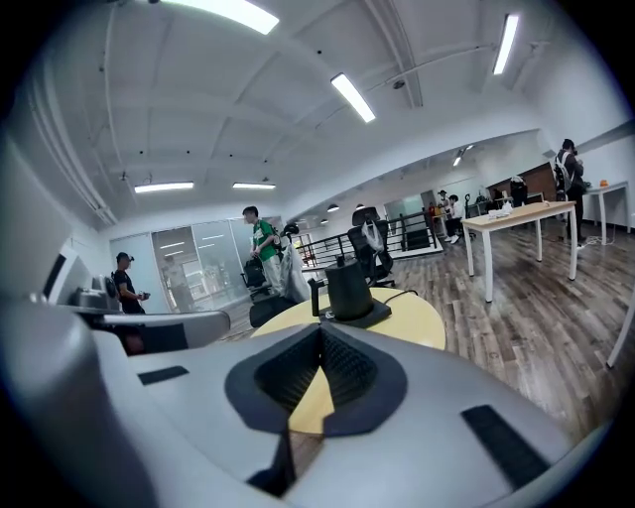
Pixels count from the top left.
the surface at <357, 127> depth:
3.2 m
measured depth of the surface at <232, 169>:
3.7 m
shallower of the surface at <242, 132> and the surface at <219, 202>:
the surface at <242, 132>
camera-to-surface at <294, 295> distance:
1.5 m
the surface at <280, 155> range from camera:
3.9 m
